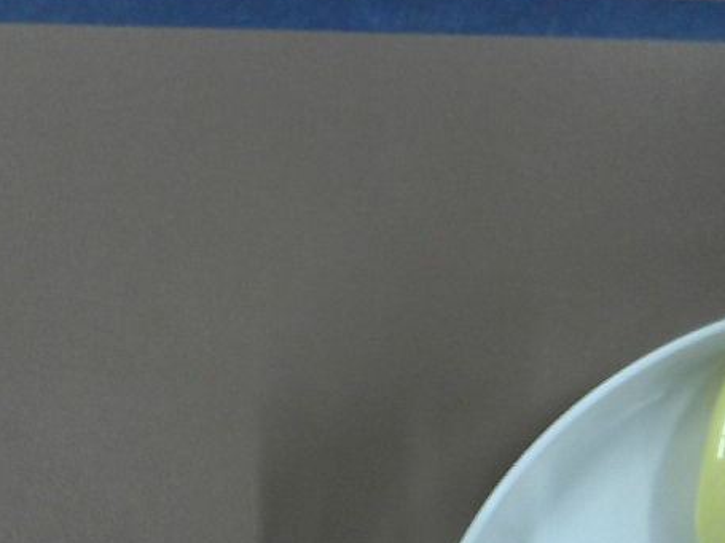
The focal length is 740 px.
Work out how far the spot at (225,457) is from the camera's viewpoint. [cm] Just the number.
16.1
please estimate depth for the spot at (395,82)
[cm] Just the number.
16.4
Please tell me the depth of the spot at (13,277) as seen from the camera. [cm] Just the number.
15.9
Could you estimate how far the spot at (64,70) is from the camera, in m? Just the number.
0.161
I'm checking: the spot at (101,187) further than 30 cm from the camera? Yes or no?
no
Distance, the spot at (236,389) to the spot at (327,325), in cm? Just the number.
2.4
